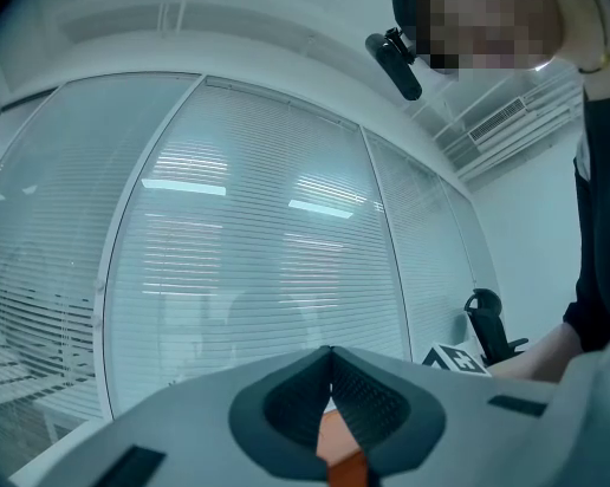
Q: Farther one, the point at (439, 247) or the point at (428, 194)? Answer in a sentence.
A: It would be the point at (428, 194).
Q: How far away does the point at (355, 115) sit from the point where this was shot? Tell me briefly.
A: 1175 mm or so.
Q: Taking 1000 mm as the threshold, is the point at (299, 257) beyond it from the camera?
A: nope
